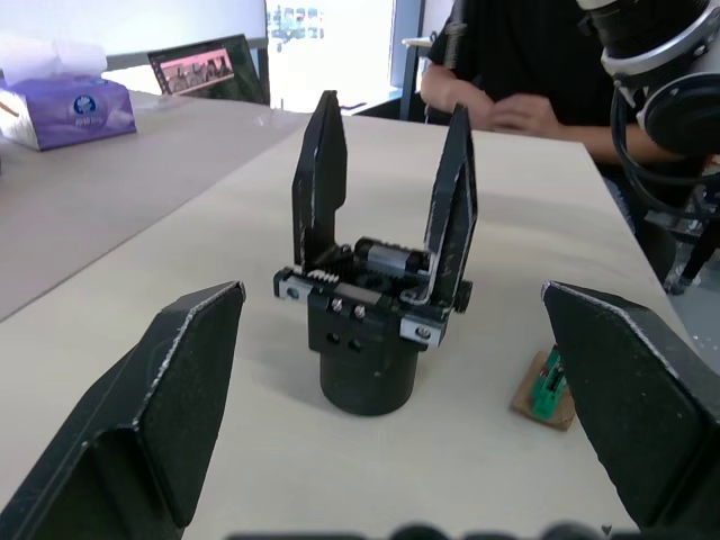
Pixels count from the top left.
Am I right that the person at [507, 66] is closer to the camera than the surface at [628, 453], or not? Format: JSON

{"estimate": false}

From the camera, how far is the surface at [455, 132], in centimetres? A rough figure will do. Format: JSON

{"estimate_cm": 15}

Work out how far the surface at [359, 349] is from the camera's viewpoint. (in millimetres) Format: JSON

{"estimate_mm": 186}

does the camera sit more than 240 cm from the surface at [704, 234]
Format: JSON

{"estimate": false}

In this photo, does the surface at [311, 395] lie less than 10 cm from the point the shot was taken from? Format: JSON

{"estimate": false}

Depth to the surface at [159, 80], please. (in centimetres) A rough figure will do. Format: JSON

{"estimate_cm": 83}

